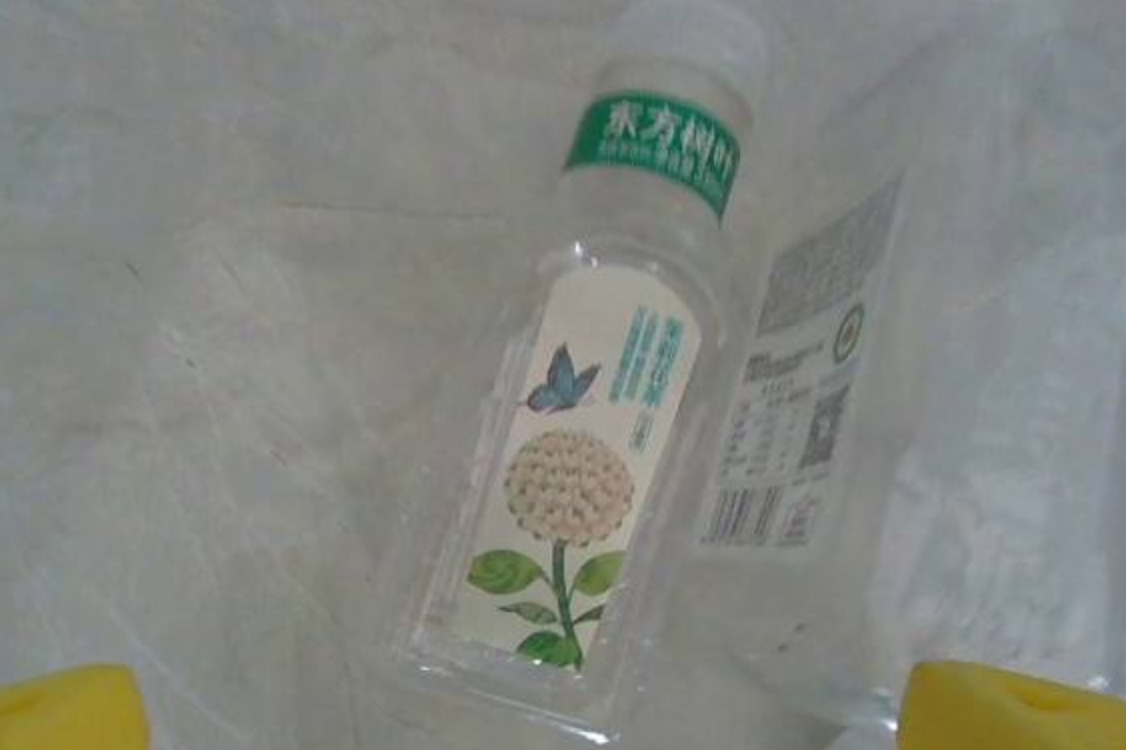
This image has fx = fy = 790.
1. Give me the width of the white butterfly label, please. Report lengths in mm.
About 29 millimeters
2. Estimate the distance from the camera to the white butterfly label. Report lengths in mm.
About 151 millimeters
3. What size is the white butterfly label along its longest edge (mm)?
About 76 millimeters
